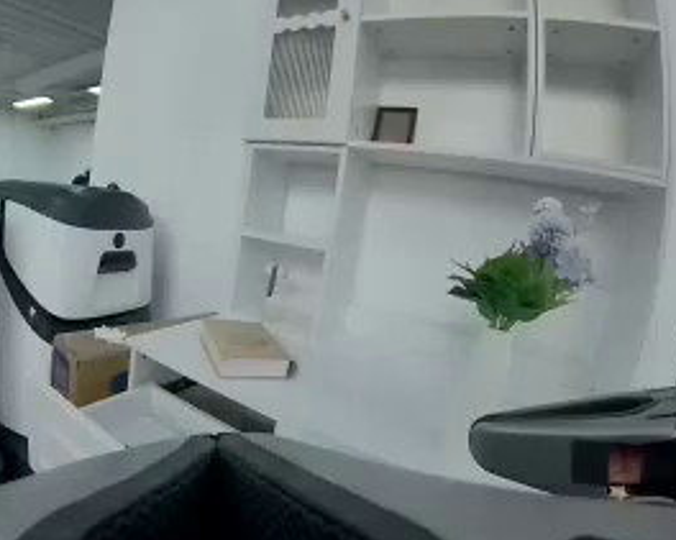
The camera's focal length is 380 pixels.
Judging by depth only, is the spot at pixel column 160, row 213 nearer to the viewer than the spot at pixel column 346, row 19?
No.
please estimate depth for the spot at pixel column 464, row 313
Roughly 111.9 centimetres.
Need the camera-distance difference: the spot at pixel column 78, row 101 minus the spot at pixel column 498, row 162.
About 301.6 centimetres further away.
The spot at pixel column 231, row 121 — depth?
Roughly 130.4 centimetres.
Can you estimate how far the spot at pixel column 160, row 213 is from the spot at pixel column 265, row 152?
Around 66.8 centimetres.
